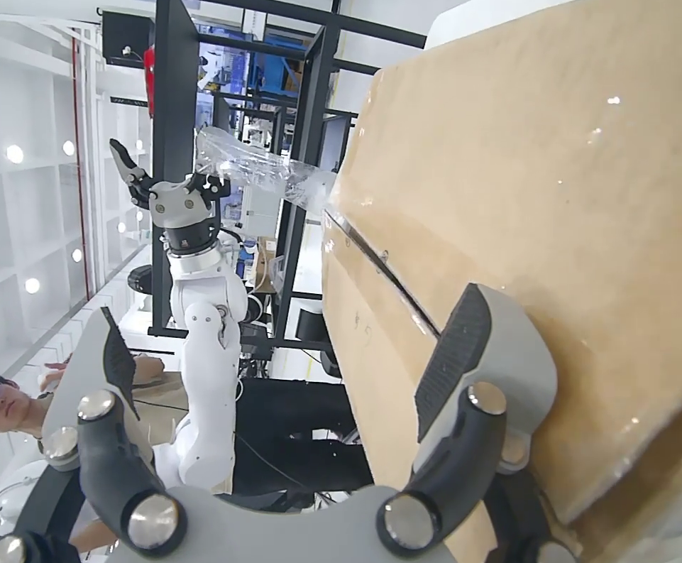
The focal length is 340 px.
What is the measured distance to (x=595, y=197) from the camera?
0.098 metres

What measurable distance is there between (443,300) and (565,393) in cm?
4.9

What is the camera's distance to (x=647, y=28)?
88 mm

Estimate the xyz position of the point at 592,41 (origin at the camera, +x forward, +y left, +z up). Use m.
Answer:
(0.103, -0.075, 0.071)

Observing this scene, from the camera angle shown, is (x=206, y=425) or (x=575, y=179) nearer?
(x=575, y=179)

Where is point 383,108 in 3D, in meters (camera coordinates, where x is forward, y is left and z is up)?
(0.230, -0.027, 0.112)

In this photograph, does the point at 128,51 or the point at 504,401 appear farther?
the point at 128,51

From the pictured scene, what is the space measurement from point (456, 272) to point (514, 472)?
0.065m

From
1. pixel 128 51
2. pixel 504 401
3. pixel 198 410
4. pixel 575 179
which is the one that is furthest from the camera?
pixel 128 51

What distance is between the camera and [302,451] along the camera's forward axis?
968 millimetres

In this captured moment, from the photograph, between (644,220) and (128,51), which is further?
(128,51)

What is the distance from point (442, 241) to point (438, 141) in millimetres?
47

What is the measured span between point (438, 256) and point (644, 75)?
7.8 centimetres

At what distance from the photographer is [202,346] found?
1.492ft

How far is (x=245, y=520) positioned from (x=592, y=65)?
0.146 meters

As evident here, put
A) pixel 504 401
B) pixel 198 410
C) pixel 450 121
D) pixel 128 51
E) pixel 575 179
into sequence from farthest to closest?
pixel 128 51 → pixel 198 410 → pixel 450 121 → pixel 575 179 → pixel 504 401

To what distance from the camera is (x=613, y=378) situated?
0.291 feet

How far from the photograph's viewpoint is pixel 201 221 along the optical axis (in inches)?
16.62

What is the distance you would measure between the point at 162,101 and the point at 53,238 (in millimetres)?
5008

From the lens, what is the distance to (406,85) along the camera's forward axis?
0.201 m

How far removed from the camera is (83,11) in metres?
2.833

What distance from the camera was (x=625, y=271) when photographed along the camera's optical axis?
0.090 m

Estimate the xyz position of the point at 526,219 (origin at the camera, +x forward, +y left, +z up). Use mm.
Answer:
(104, -53, 17)
